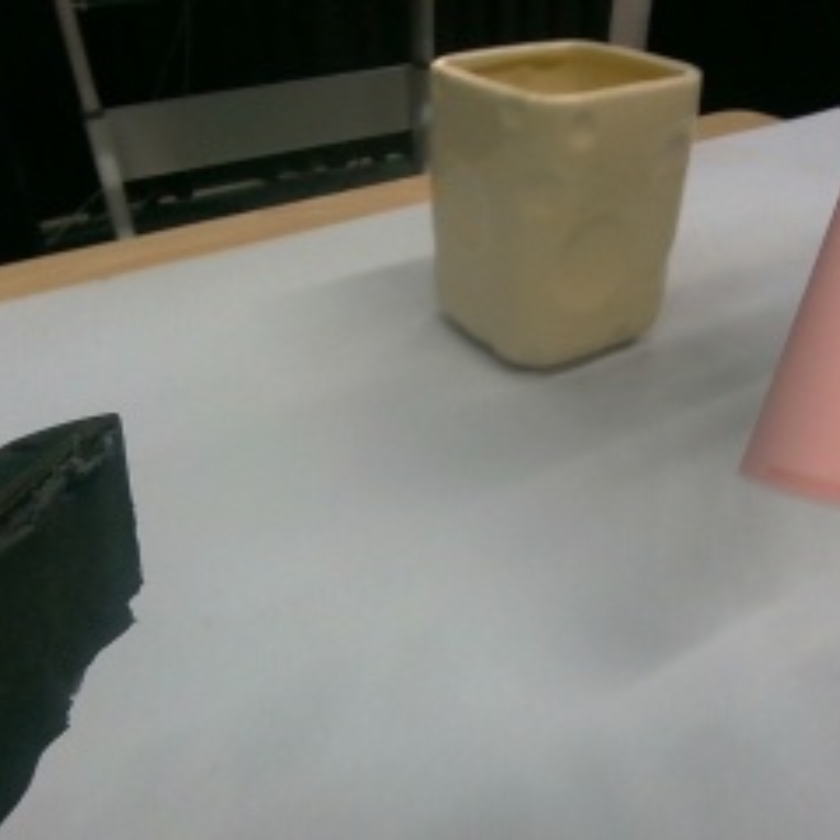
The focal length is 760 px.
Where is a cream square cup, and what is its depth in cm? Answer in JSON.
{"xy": [565, 113], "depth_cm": 25.3}
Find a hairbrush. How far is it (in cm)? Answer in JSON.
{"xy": [820, 446], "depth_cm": 14.3}
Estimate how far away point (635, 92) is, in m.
0.261
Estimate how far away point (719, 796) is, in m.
0.177
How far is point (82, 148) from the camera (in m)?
1.565
